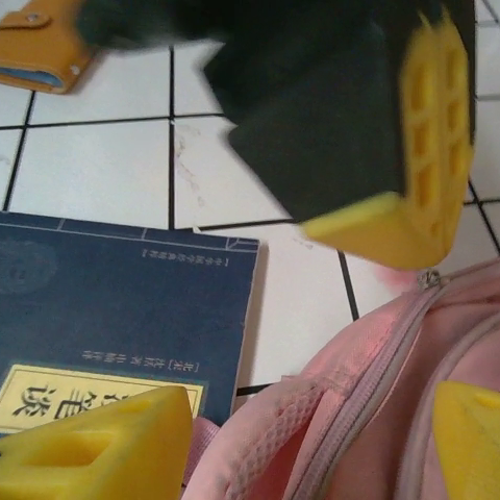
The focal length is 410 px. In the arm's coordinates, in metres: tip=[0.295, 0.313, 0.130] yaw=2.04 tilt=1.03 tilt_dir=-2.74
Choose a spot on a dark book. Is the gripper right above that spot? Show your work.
Dark book: at (91, 315)
Spot straight below the gripper: (290, 444)
Error right in the image ≈ -0.101 m
Error up in the image ≈ 0.067 m
Image right, in the arm's axes = (cos(yaw), sin(yaw)) = (cos(2.04), sin(2.04)) = (-0.452, 0.892)
Image up, in the arm's axes = (-sin(yaw), cos(yaw)) = (-0.892, -0.452)
Move = error right × image right + error up × image up = -0.101 × (-0.452, 0.892) + 0.067 × (-0.892, -0.452) = (-0.014, -0.120) m
Target = tip + move = (0.295, 0.313) + (-0.014, -0.120) = (0.281, 0.193) m
Distance to move = √((-0.014)² + (-0.120)²) = 0.121 m
Lined up (within 0.02 m)? 0.121 ≥ 0.02, so no
